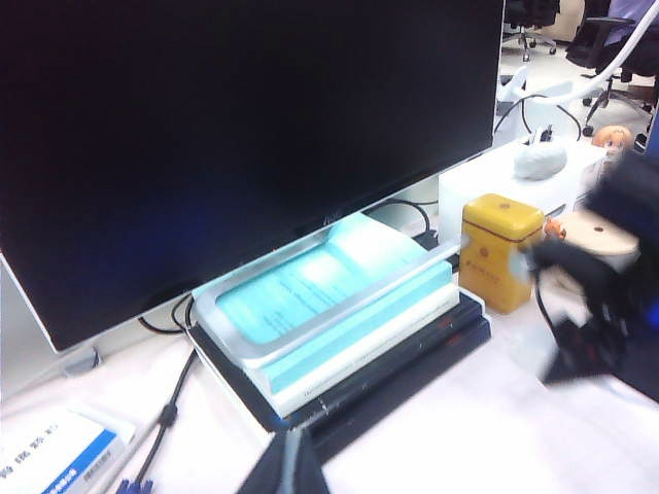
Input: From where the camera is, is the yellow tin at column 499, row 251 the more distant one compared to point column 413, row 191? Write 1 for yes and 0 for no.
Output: 0
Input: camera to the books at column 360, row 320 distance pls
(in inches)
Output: 19.1 inches.
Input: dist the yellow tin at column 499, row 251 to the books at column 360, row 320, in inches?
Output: 7.9 inches.
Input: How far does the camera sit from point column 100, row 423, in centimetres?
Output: 50.5 centimetres.
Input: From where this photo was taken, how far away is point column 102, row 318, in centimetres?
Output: 37.4 centimetres.
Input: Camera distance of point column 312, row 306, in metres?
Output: 0.508 metres.
